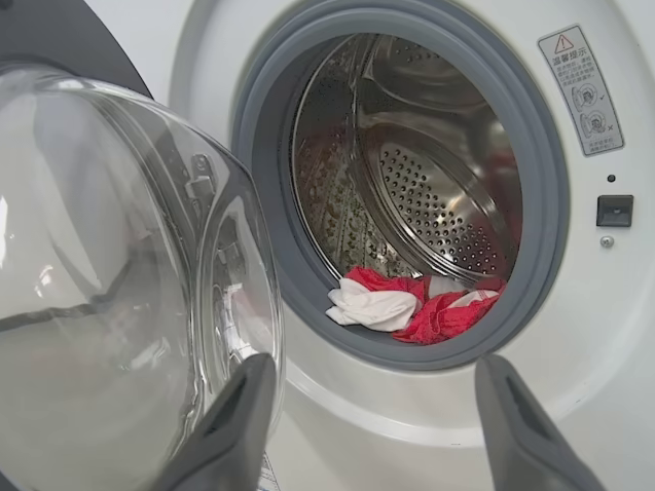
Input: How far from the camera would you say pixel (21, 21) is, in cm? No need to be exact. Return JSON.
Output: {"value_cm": 27}
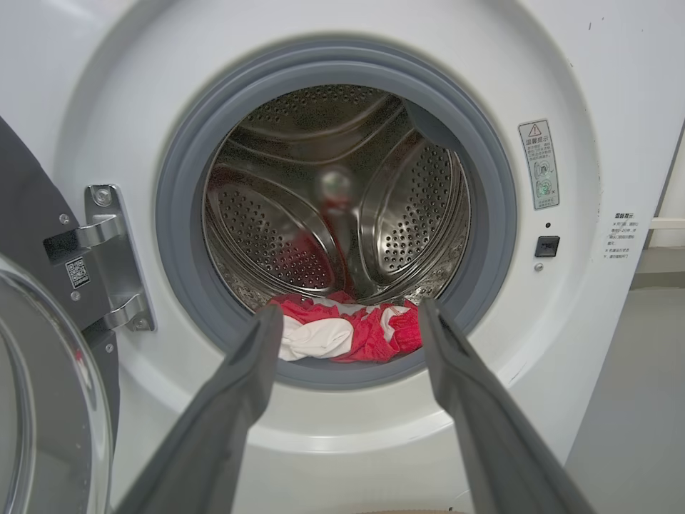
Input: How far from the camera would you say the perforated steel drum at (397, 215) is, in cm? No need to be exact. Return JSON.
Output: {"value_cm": 61}
